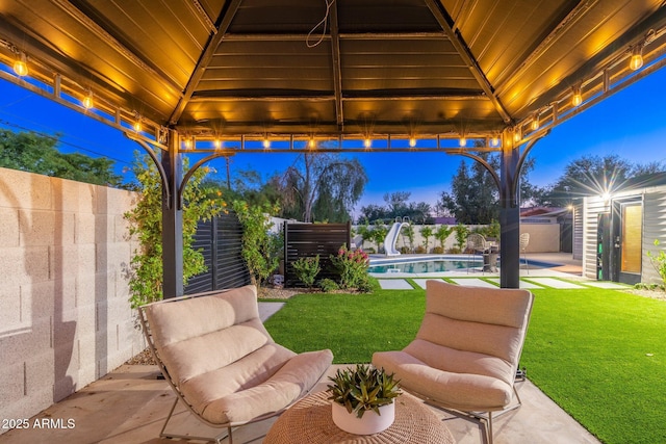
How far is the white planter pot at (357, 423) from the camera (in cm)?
152.6
